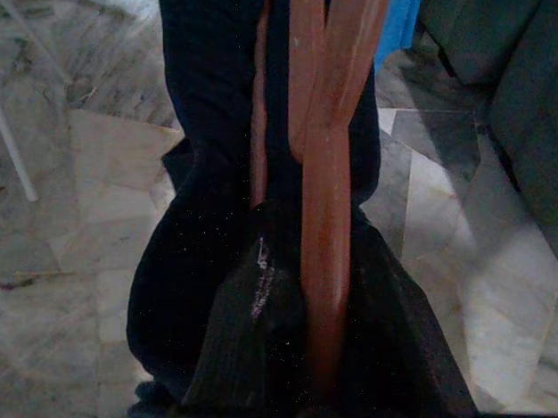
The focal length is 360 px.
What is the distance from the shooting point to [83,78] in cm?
107.8

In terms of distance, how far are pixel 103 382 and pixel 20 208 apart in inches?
18.56

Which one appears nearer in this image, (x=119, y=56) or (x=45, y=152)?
(x=45, y=152)

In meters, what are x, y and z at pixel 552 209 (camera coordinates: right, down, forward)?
(0.588, 0.000, 0.774)

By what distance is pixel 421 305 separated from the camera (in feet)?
0.201

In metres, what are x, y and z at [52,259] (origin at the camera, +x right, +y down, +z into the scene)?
(-0.502, 0.112, 0.792)

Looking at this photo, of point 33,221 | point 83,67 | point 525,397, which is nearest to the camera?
point 525,397

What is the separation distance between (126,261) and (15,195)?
34.4cm

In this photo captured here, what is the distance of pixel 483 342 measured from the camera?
734 mm

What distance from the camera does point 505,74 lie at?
85.5cm

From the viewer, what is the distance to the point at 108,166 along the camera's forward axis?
0.909 m

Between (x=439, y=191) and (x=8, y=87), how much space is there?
1.244 meters

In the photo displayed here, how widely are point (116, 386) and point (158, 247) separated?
27.87 inches

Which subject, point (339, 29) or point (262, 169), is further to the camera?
point (262, 169)

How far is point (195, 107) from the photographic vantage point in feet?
0.400

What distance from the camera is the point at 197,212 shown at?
10.6 centimetres

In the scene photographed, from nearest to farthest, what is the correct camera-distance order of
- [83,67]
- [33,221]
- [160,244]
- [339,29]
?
[339,29]
[160,244]
[33,221]
[83,67]

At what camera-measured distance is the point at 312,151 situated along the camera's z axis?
65mm

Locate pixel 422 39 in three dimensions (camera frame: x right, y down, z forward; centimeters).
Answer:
(48.1, -56.6, 119.4)

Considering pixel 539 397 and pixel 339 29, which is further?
pixel 539 397

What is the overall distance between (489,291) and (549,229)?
19.3cm

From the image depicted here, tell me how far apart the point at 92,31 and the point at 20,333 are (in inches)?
38.79

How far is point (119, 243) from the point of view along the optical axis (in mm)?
810
